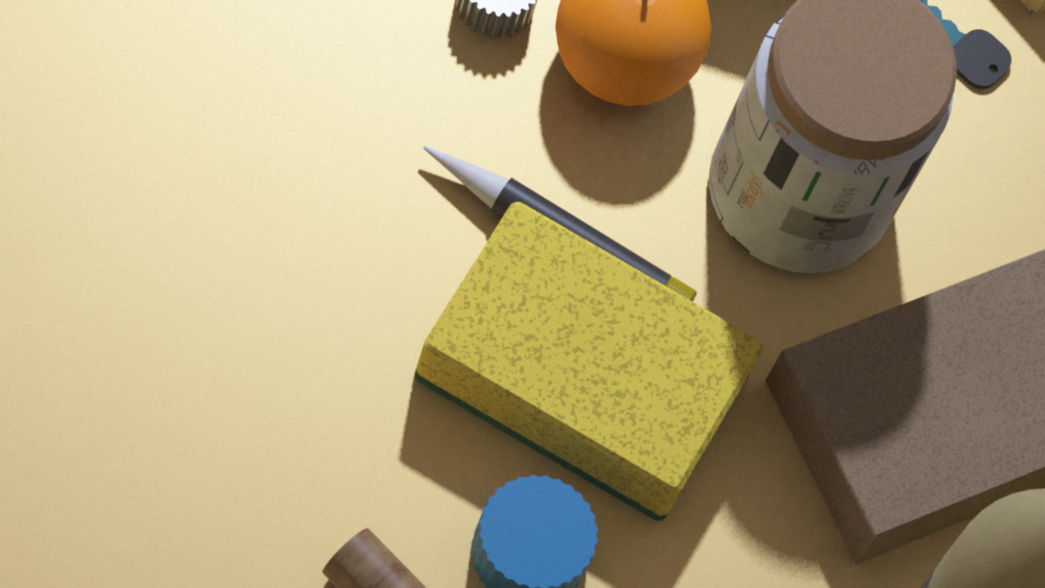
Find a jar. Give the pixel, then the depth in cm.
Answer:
(832,130), 145.9 cm

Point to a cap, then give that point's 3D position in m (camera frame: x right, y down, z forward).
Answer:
(534,536), at (0.005, 0.093, 1.487)

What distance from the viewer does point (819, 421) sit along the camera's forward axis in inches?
59.50

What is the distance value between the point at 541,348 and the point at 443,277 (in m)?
0.07

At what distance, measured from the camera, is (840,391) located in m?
1.52

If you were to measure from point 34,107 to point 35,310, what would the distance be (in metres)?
0.09

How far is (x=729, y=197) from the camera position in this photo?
1550 mm

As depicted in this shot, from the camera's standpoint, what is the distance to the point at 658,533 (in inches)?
59.92

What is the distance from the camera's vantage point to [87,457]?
4.923 ft

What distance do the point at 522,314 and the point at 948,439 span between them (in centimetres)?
17.4

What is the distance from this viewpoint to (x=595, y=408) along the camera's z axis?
1498 mm

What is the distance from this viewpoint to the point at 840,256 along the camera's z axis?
1555 millimetres

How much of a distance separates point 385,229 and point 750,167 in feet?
0.49

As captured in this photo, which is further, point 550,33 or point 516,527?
point 550,33

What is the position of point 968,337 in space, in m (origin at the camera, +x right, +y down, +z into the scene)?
(0.177, 0.017, 1.534)

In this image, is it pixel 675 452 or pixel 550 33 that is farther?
pixel 550 33

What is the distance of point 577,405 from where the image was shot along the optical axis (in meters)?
1.50

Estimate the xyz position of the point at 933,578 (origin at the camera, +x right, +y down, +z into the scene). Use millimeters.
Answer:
(144, 100, 1362)
